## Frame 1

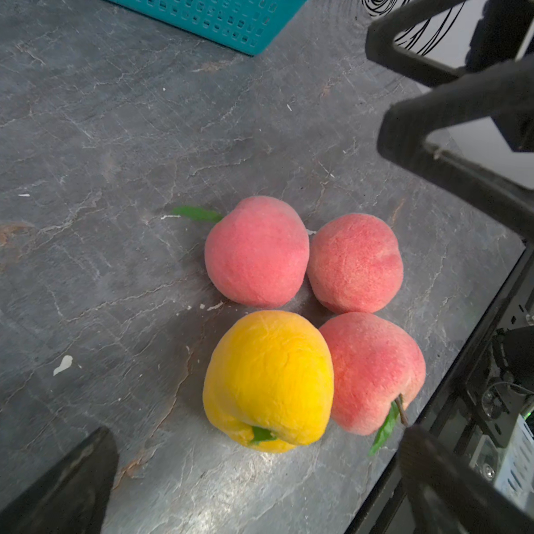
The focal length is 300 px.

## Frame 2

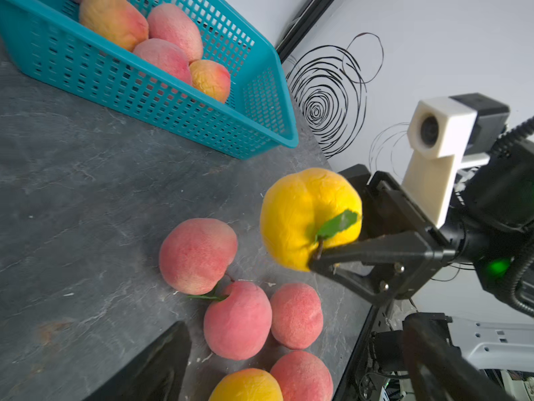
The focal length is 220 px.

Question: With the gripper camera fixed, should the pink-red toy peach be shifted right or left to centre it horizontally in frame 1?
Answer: left

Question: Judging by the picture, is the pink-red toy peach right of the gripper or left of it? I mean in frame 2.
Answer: left

